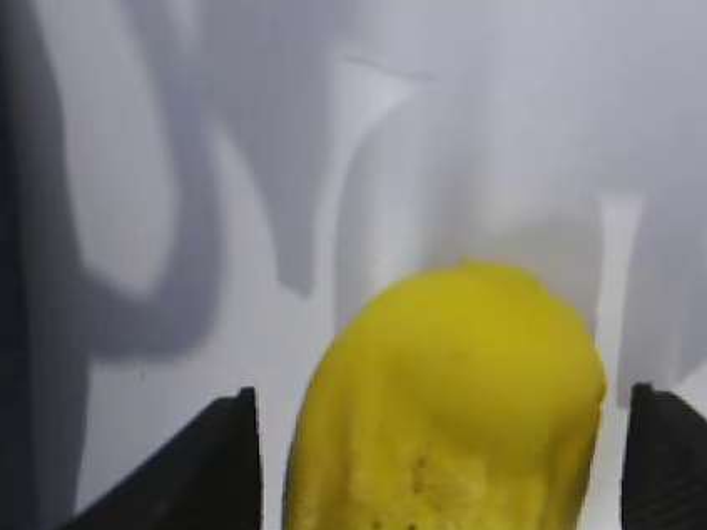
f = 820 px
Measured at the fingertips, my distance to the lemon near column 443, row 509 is 2.1 cm.
